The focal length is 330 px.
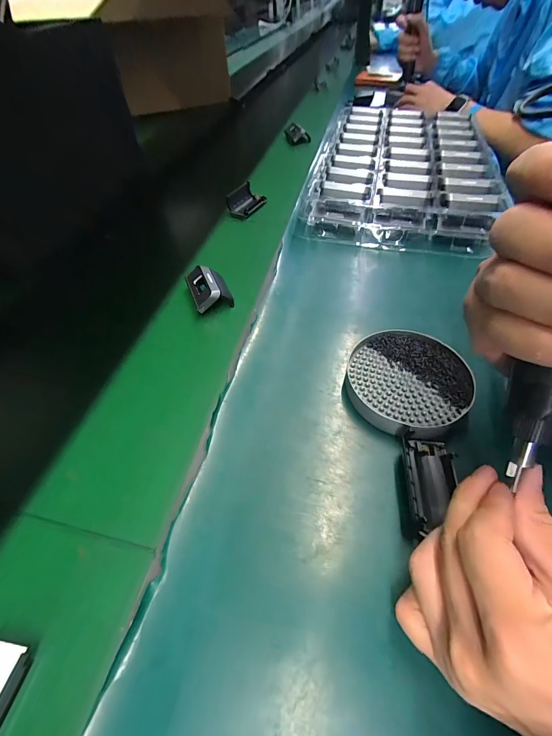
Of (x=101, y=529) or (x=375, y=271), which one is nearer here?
(x=101, y=529)

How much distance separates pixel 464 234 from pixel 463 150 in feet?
0.78

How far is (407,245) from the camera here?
1.542ft

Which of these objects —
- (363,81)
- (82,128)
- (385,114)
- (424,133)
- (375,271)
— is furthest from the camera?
(363,81)

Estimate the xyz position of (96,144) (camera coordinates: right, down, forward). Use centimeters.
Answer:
(-49.1, -61.3, 89.2)

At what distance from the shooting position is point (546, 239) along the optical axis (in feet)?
0.45

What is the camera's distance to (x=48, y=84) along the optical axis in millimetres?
766

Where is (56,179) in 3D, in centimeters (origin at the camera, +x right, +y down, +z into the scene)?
(-62.2, -53.5, 92.3)

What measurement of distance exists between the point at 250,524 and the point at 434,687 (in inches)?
5.65

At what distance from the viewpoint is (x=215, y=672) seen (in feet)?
0.64

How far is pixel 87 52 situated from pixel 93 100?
0.10 metres

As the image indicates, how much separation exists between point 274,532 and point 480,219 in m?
0.48

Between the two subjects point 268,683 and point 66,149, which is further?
point 66,149

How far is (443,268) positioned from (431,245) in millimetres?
42

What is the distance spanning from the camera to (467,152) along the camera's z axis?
56.4 centimetres

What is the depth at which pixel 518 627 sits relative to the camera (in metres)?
0.13

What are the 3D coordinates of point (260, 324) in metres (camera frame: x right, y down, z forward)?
(-0.018, -0.050, 0.380)

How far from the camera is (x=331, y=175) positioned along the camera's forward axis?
0.52m

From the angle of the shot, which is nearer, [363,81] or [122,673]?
[122,673]

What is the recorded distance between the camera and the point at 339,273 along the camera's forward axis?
0.45m

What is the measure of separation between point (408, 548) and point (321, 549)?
0.203ft

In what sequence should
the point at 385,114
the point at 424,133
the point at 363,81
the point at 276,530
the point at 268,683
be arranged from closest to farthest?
the point at 268,683 → the point at 276,530 → the point at 424,133 → the point at 385,114 → the point at 363,81

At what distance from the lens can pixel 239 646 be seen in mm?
203
